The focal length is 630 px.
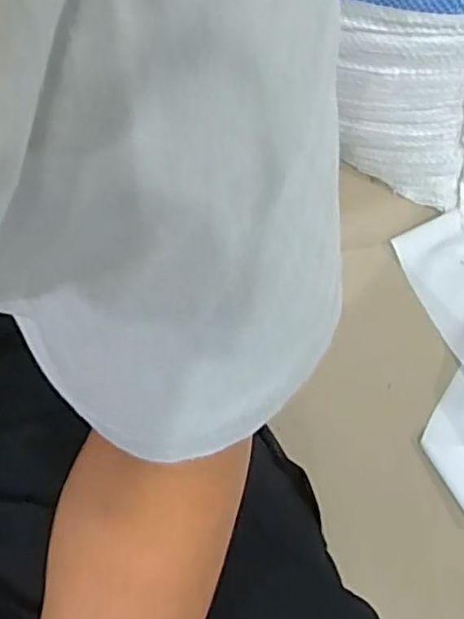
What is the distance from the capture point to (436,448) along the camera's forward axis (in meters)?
0.48

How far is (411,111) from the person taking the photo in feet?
1.56

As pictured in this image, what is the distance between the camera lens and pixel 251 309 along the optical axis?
186 millimetres

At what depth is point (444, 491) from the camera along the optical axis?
474 millimetres

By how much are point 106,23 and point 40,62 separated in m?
0.01

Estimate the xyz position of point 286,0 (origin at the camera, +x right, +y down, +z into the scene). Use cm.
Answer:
(0.9, -5.2, 10.4)

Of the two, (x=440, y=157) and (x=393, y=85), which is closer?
(x=393, y=85)

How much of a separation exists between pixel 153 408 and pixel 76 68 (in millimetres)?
133

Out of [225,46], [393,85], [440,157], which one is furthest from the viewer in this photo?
[440,157]

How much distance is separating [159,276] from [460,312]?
412 mm

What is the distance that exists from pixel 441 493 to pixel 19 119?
0.45m

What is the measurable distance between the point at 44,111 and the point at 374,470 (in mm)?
426

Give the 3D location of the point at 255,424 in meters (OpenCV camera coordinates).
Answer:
(0.008, 0.042, 0.240)

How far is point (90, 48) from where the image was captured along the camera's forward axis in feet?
0.30

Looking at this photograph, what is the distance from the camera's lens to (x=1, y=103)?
0.09 m

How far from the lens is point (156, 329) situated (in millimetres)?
174

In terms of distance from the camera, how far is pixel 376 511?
46.6cm

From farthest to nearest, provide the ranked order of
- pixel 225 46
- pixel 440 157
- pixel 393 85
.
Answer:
pixel 440 157 > pixel 393 85 > pixel 225 46

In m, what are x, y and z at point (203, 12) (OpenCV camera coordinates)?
(-0.004, -0.045, 0.091)

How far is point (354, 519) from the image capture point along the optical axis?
1.524 feet
